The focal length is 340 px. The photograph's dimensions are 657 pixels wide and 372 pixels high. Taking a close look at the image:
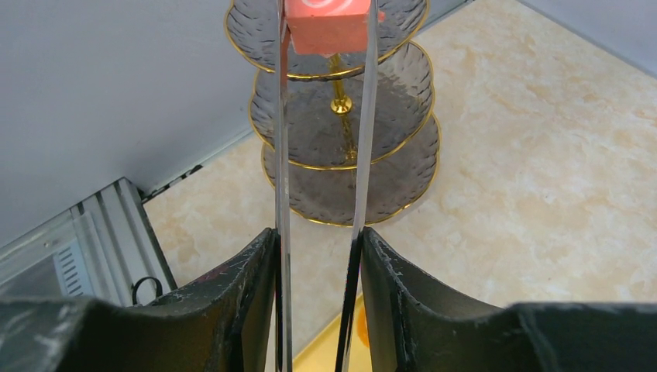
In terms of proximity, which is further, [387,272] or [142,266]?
[142,266]

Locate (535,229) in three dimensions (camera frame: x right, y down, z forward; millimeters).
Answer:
(249, 50, 400)

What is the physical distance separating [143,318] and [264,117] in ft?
1.086

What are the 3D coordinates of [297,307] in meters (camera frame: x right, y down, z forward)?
(-0.038, 0.140, 0.396)

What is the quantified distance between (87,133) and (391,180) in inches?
15.94

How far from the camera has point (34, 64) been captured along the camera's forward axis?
1.147 ft

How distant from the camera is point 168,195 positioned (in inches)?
19.26

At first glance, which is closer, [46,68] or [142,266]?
[46,68]

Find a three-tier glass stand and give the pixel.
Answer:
(349, 155)

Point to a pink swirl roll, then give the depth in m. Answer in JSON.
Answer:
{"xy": [325, 19], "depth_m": 0.197}

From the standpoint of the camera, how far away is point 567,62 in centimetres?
50.7

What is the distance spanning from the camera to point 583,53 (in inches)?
20.08

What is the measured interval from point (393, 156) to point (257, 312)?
0.389m

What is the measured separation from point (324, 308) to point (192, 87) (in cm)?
35.0

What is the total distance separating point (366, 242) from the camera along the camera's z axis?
0.416 ft

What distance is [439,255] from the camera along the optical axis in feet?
1.317

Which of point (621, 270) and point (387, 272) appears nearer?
point (387, 272)

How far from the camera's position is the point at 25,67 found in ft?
1.139

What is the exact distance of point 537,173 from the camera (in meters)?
0.432
